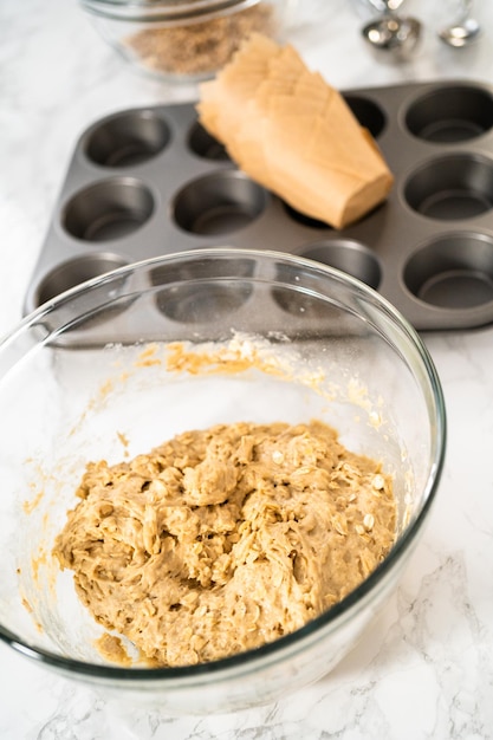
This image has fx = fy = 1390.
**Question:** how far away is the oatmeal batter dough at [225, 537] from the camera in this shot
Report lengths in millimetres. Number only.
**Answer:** 749

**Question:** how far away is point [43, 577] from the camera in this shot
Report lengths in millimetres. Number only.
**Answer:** 774

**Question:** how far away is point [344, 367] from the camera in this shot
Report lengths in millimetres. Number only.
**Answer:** 830

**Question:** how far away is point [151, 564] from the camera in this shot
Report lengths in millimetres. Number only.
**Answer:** 735

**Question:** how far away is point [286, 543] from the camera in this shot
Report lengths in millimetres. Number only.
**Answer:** 719

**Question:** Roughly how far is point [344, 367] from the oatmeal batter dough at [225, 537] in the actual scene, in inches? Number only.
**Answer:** 6

